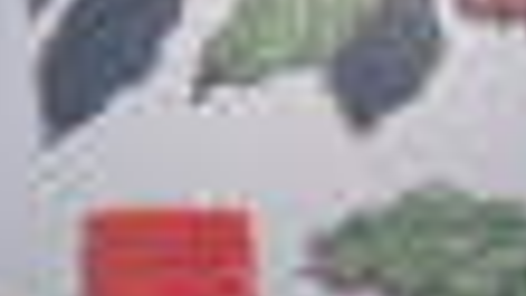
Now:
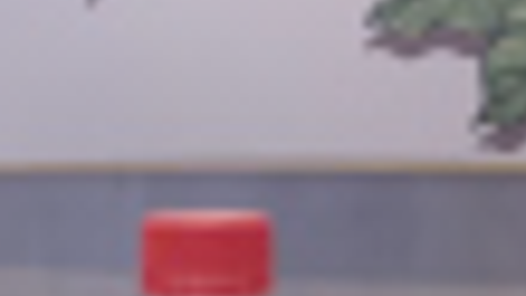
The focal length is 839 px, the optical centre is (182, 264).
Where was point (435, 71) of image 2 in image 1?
out of view
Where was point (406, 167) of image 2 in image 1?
out of view
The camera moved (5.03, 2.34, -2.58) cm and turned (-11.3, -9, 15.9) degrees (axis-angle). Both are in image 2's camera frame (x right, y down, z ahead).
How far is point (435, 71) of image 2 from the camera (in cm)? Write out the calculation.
Match in image 1: out of view, so can't triangulate
Depth ≈ 111.4 cm
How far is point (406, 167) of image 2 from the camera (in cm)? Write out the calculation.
Match in image 1: out of view, so can't triangulate
Depth ≈ 115.3 cm
